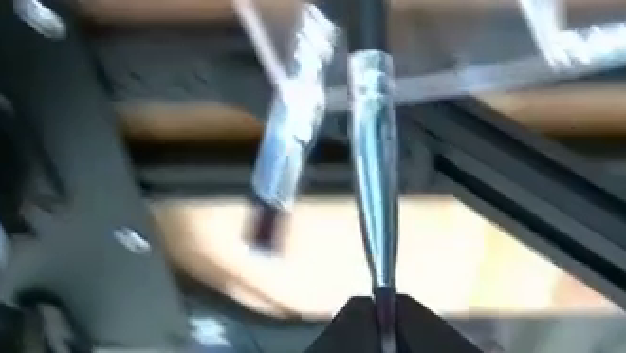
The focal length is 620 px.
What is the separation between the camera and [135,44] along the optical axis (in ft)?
0.636

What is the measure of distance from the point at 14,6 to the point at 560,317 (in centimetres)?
29.7

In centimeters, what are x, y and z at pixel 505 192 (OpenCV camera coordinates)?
(4.8, 0.4, 15.3)

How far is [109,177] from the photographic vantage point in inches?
9.03

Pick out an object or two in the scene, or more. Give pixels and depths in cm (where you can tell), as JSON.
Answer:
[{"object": "silver ferrule", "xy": [372, 238]}, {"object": "brush", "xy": [363, 152], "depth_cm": 9.8}]

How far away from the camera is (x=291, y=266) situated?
30.7 cm

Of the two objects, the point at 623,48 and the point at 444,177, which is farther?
the point at 623,48

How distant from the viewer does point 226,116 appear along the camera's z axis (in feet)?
0.771

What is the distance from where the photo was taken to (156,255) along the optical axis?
0.261 meters

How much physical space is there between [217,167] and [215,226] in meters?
0.059

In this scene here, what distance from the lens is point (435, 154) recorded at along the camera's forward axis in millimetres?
164

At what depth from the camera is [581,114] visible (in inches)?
9.10

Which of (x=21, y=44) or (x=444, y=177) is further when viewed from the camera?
(x=21, y=44)

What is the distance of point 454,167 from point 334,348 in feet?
0.308

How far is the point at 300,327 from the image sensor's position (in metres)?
0.340

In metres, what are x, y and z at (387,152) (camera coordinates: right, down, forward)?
(0.012, -0.004, 0.099)

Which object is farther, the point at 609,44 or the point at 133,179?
the point at 133,179

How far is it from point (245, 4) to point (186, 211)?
0.385ft
